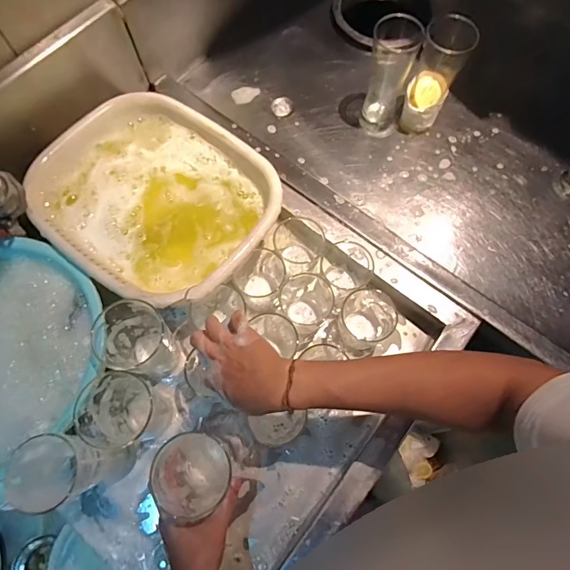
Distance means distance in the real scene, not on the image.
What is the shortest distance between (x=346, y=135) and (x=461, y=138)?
0.696 feet

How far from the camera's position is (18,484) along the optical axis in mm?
400

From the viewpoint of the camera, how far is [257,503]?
53.6 cm

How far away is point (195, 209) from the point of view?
59.1 cm

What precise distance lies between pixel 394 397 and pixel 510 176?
1.756ft

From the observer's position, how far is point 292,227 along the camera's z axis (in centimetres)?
65.3

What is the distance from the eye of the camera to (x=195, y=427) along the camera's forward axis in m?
0.563

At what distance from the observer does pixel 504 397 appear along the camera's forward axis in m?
0.335

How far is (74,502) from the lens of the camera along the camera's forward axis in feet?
1.770

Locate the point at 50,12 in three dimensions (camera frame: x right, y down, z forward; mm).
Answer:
(-338, -394, 569)

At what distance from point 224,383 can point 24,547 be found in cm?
78.1

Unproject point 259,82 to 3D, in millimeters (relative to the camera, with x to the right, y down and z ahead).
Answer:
(-50, -397, 770)

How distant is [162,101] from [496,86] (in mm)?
1101

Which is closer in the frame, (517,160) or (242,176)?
(242,176)

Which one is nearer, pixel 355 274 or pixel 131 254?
pixel 131 254

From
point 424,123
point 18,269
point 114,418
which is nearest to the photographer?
point 114,418

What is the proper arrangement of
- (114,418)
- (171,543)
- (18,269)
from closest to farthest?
(171,543) → (114,418) → (18,269)

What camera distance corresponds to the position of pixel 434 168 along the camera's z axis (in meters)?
0.703

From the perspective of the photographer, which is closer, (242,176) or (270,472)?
(270,472)

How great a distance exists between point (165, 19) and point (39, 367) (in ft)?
1.964

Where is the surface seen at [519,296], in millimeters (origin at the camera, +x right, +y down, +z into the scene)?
(373, 18, 618)

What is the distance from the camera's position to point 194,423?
0.568 metres

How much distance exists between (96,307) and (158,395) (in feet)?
0.522
